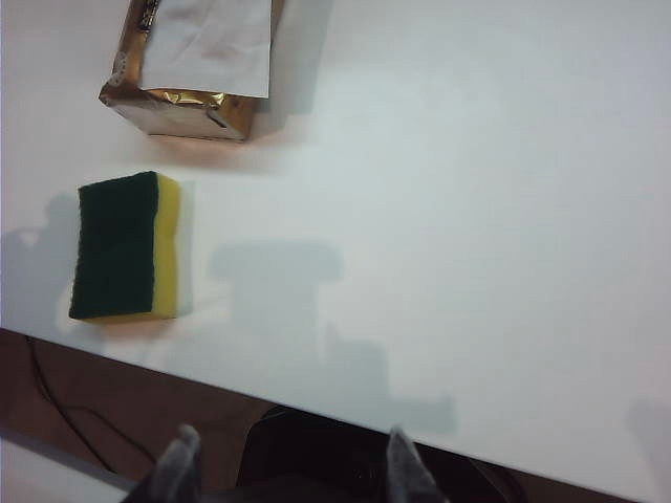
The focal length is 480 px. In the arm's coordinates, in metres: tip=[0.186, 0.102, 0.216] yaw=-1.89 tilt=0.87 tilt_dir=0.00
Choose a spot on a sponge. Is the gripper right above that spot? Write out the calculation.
Sponge: at (127, 262)
Spot straight below the gripper: (448, 401)
Gap right in the image: about -0.214 m
Gap up in the image: about 0.087 m
Image right, in the arm's axes = (cos(yaw), sin(yaw)) = (cos(-1.89), sin(-1.89)) = (-0.314, -0.949)
Image up, in the arm's axes = (-sin(yaw), cos(yaw)) = (0.949, -0.314)
Move = gap right * image right + gap up * image up = -0.214 * (-0.314, -0.949) + 0.087 * (0.949, -0.314) = (0.150, 0.176) m
Goal = tip + move = (0.186, 0.102) + (0.150, 0.176) = (0.336, 0.278) m
Length of the move = sqrt(0.150^2 + 0.176^2) = 0.231 m
Lined up (within 0.02 m)? 0.231 >= 0.02, so no
